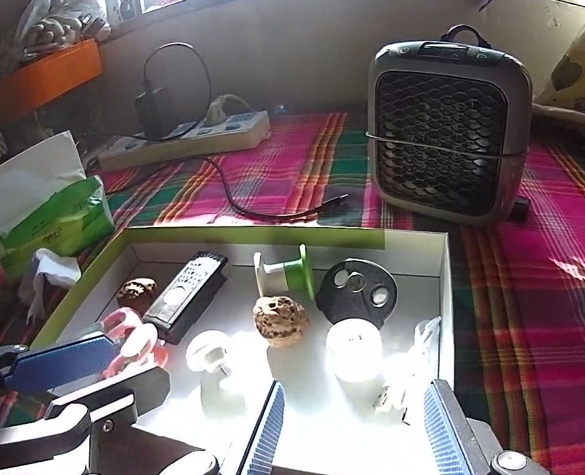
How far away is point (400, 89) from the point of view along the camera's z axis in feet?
0.77

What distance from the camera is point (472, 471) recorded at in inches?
2.55

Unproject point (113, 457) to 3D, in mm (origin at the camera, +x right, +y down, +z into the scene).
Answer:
(-102, 112, 163)

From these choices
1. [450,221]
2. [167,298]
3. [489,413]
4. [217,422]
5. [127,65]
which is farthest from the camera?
[127,65]

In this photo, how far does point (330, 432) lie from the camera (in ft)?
0.52

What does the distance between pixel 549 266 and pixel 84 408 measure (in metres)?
0.28

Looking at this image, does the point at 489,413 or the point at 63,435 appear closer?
the point at 63,435

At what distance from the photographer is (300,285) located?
0.22 metres

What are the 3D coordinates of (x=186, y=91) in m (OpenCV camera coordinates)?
(-0.190, -0.260, 0.619)

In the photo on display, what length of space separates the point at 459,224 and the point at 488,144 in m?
0.07

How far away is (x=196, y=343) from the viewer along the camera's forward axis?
7.41 inches

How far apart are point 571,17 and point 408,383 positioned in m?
0.58

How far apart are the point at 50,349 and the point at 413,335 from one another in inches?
7.20

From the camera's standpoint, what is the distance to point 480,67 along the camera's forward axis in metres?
0.20

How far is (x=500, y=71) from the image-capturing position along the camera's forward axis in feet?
0.63

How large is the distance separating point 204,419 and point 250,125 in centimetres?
36.0

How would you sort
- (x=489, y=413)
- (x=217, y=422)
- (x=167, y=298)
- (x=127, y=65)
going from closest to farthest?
1. (x=489, y=413)
2. (x=217, y=422)
3. (x=167, y=298)
4. (x=127, y=65)

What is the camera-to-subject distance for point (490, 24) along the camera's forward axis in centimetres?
43.8

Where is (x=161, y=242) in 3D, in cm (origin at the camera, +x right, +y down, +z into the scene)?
(-10.0, 0.1, 27.7)

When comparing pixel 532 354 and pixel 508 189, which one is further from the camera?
pixel 508 189

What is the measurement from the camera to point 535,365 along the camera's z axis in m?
0.16

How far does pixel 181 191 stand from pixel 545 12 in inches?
21.91

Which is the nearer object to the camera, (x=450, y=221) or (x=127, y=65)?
(x=450, y=221)
